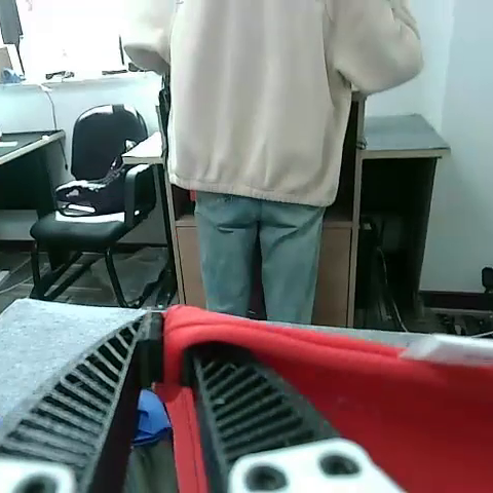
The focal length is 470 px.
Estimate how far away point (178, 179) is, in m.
1.147
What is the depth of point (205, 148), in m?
1.088
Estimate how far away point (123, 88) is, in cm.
214.4
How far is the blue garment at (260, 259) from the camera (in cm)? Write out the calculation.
Actual size ≈ 30.4 cm
Endpoints: (200, 252), (318, 266)
Size in the image = √((318 − 200)² + (266 − 252)²) = 119 px
Depth = focal length × actual size ÷ size in the image = 470 × 30.4 ÷ 119 = 120.1 cm
